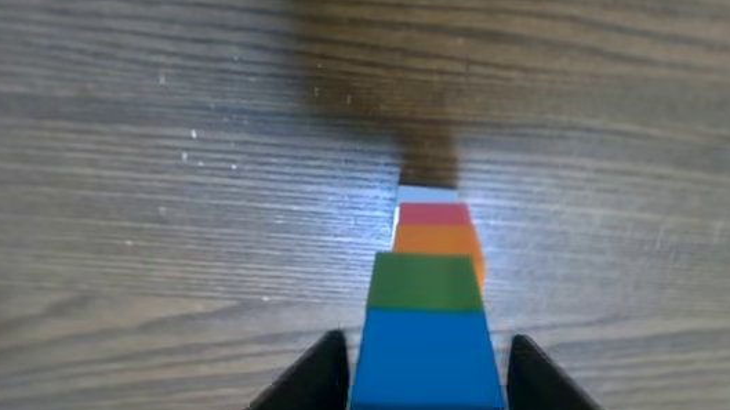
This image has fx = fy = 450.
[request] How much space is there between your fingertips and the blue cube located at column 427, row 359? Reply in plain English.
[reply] 0.019m in a straight line.
